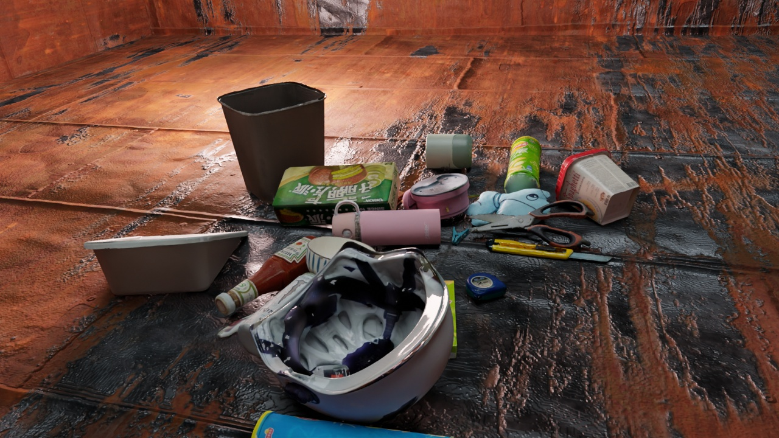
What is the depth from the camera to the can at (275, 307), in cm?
82.9
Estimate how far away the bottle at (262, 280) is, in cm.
91.7
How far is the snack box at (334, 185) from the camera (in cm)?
111.4
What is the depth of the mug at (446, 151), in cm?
133.4
